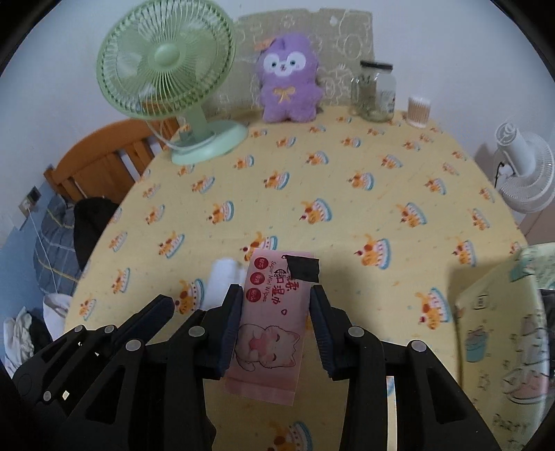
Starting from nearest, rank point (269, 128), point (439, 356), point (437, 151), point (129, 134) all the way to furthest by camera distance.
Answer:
point (439, 356) < point (437, 151) < point (269, 128) < point (129, 134)

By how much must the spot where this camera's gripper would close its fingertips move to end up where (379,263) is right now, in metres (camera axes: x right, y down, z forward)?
(0.099, -0.011, 0.059)

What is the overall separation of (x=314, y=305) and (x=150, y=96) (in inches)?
13.02

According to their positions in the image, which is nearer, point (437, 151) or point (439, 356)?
point (439, 356)

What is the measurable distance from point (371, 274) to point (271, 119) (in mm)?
393

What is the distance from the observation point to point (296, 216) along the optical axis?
243 millimetres

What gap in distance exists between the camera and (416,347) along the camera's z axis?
2.49 inches

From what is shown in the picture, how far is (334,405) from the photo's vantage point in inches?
4.73

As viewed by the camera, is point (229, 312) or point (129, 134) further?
point (129, 134)

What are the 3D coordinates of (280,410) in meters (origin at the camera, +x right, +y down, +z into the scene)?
(0.003, 0.131, 0.124)

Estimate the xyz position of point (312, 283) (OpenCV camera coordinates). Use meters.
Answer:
(0.021, 0.026, 0.121)

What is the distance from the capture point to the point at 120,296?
209 mm

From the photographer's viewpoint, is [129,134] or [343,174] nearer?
[343,174]

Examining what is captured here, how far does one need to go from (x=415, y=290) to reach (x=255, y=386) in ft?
0.525

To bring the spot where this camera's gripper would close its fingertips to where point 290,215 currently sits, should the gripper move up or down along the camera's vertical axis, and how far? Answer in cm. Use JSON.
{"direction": "up", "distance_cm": 6.2}

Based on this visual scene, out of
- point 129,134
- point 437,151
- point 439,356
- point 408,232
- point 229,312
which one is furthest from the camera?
point 129,134

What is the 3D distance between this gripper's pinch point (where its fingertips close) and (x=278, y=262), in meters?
0.022

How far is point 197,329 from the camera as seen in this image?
77mm

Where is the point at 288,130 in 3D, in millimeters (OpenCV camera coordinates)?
(25, -217, 395)

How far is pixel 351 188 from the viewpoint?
0.259 meters

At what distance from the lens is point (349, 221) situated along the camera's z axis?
227 mm

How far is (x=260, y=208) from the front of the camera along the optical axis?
261 mm

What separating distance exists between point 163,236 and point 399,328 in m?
0.288

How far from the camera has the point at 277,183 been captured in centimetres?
28.6

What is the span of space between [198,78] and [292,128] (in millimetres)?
218

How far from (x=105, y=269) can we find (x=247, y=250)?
224mm

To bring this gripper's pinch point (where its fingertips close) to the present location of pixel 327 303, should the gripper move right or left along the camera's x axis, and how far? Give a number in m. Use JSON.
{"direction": "right", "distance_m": 0.024}
